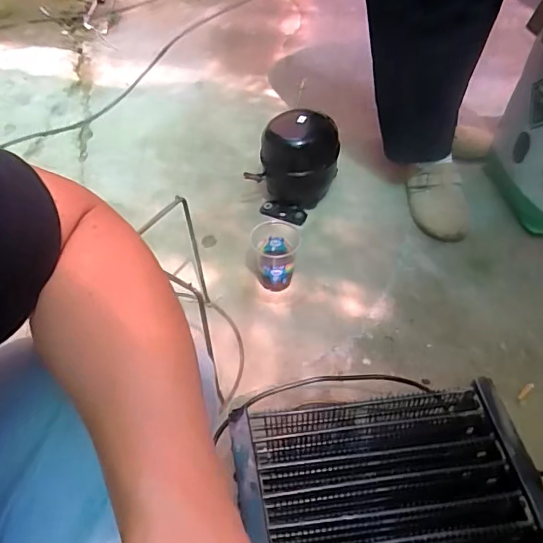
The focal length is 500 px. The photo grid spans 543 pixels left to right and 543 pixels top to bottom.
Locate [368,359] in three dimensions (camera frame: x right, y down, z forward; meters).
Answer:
(0.156, 0.141, 0.800)

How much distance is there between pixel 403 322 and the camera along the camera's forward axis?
842mm

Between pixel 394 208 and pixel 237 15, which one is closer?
pixel 394 208

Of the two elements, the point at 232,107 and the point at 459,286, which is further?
the point at 232,107

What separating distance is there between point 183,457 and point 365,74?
53.63 inches

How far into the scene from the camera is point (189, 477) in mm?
228

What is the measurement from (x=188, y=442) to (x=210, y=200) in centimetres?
87.6

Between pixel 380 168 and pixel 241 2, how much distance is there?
2.863ft

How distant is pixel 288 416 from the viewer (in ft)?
1.783

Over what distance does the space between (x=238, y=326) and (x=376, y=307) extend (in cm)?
24.1

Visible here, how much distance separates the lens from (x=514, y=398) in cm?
74.9

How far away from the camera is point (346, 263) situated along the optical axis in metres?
0.916

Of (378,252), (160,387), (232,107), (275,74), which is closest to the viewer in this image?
(160,387)

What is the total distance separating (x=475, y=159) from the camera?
44.47 inches

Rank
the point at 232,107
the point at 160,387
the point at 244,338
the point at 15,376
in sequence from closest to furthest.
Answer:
1. the point at 160,387
2. the point at 15,376
3. the point at 244,338
4. the point at 232,107

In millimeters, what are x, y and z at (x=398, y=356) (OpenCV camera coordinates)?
(205, 138, 806)

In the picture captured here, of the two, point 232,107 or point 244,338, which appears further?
point 232,107

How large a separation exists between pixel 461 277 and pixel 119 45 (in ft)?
3.852

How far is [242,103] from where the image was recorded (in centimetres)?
130.6

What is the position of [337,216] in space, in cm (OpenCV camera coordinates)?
(13.5, -11.1, 101.0)

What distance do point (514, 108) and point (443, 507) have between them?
829 millimetres

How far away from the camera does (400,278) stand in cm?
89.6

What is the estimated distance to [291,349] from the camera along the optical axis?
80.9 cm
